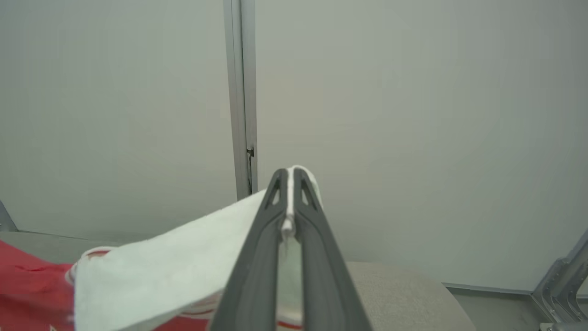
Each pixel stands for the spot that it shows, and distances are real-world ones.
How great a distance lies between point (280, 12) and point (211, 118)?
306mm

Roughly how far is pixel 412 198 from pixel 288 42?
1.746 feet

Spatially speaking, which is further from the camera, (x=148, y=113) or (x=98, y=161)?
(x=98, y=161)

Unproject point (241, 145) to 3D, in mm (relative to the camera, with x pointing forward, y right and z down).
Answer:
(626, -145, -49)

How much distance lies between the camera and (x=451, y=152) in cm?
57.5

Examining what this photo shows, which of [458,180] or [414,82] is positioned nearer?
[414,82]

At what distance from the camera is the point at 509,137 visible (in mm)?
546

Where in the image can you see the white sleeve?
(161, 271)

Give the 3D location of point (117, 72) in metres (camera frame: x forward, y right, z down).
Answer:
(0.569, -0.458, -0.236)

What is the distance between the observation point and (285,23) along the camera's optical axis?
497mm

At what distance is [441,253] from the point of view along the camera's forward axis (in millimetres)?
709

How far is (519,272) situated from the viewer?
71.2 cm

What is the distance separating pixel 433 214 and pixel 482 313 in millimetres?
354

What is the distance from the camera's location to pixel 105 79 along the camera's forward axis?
1.900 feet

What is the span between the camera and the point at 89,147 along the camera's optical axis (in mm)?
664

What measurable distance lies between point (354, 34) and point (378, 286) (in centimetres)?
52.1

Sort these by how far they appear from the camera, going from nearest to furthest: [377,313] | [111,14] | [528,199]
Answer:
1. [377,313]
2. [111,14]
3. [528,199]

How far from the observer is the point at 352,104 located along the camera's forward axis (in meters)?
0.55
